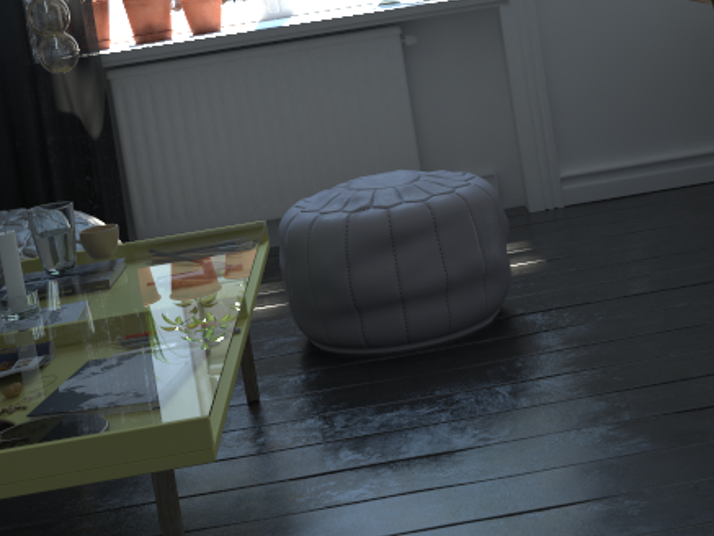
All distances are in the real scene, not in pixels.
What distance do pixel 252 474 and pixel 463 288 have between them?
86 cm

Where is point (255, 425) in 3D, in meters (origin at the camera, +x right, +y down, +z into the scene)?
(-0.22, 0.34, 3.29)

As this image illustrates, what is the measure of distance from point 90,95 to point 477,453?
2314 mm

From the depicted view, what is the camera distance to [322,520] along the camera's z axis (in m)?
2.71

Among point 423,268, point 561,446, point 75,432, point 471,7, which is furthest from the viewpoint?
point 75,432

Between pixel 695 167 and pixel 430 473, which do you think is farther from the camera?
pixel 695 167

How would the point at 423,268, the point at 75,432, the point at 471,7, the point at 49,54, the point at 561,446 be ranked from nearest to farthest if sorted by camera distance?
the point at 49,54 < the point at 561,446 < the point at 423,268 < the point at 471,7 < the point at 75,432

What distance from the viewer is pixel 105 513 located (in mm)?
2937

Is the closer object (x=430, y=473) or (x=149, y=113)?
(x=430, y=473)

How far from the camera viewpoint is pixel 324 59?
489cm

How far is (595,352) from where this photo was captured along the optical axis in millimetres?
3368

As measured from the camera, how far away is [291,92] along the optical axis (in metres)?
4.91

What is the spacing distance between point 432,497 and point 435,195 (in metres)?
1.10

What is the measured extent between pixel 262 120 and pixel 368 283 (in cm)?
151

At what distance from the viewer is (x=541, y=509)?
2.59 metres

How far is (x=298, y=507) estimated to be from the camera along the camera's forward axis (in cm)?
280

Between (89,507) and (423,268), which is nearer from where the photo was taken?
(89,507)

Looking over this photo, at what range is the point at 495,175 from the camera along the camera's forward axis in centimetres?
505

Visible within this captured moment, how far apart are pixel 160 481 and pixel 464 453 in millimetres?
893

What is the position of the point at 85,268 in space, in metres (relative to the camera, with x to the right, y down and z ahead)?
(-1.71, -0.01, 9.40)

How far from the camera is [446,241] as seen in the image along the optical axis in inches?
141

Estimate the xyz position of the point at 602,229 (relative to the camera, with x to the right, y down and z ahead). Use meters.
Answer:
(0.77, -0.12, 4.54)

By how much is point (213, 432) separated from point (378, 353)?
4.99 ft
